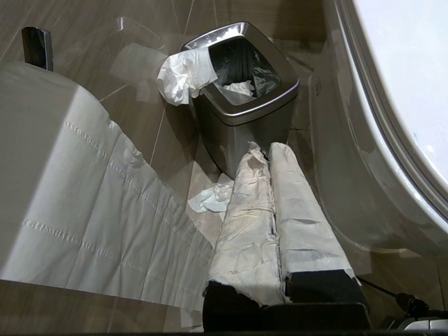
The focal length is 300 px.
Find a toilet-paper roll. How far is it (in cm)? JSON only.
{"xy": [9, 186], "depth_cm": 13.5}
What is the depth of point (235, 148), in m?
0.623
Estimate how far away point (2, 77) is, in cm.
14.7
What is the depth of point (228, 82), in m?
0.744
